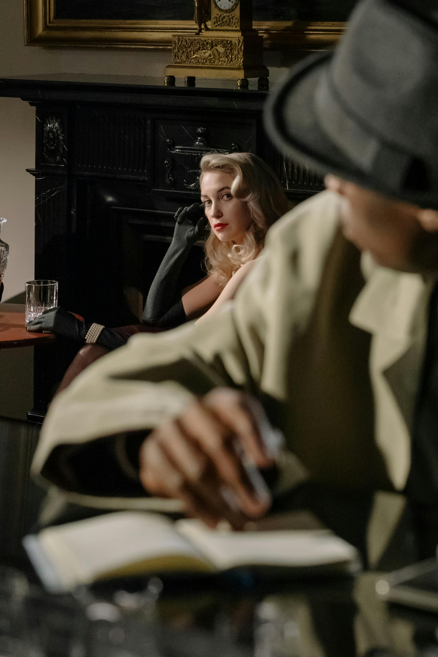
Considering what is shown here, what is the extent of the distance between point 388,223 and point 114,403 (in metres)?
0.37

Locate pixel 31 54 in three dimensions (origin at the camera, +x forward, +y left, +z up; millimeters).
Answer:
(5913, 895, 1310)

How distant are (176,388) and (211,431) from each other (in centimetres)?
22

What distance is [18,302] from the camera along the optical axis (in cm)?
606

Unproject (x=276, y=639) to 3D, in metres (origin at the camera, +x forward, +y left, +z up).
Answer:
(0.83, -0.04, -0.21)

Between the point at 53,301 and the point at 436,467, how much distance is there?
314 centimetres

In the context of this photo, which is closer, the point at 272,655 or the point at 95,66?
the point at 272,655

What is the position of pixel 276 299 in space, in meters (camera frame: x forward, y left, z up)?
(1.60, -0.07, 0.04)

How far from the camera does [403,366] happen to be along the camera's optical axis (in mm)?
1523

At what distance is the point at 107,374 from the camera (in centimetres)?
152

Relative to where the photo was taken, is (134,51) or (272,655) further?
(134,51)

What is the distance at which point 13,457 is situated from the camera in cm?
154

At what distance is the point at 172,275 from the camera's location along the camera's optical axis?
16.1 feet

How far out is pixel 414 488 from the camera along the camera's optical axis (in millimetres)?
1531

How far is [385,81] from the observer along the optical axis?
1335 mm

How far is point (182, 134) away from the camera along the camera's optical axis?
5.05 m

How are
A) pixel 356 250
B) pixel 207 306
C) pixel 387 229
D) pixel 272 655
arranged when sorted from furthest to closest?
1. pixel 207 306
2. pixel 356 250
3. pixel 387 229
4. pixel 272 655

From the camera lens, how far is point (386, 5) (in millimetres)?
1362

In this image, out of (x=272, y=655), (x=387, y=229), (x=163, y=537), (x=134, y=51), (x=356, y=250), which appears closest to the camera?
(x=272, y=655)

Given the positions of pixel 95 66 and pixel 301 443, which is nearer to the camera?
pixel 301 443

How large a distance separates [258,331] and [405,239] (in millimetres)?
311

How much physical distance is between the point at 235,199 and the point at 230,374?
281 cm

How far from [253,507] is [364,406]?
1.27 ft
